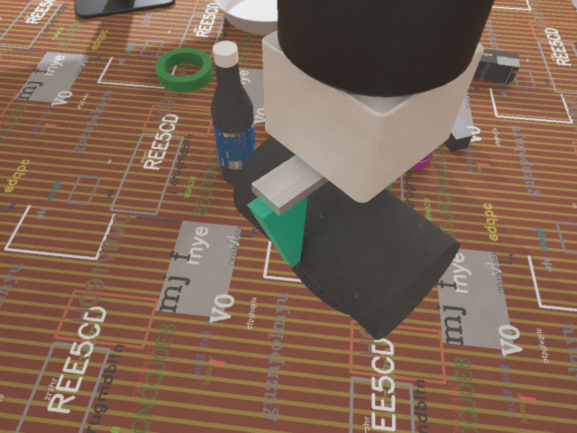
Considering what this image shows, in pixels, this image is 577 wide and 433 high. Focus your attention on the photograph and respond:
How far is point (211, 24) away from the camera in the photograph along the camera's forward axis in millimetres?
984

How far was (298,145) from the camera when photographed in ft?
0.596

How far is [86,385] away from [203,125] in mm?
459

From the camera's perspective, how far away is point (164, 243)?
658 mm

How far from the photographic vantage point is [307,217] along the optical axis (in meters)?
0.227

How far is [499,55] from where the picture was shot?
0.867m

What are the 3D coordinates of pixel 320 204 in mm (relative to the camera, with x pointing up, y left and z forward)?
(6, -16, 225)

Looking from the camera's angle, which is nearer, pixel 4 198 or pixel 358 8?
pixel 358 8

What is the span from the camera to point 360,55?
0.425ft

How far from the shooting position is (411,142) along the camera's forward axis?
6.57 inches

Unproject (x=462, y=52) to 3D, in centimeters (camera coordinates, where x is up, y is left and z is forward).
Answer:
(5.0, -5.3, 13.6)

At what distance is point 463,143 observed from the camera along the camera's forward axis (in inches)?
30.15

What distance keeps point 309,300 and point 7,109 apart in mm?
660

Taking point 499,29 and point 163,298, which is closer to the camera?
point 163,298

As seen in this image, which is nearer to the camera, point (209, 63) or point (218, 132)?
point (218, 132)

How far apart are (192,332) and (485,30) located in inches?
35.10

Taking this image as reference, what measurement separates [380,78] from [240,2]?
39.94 inches
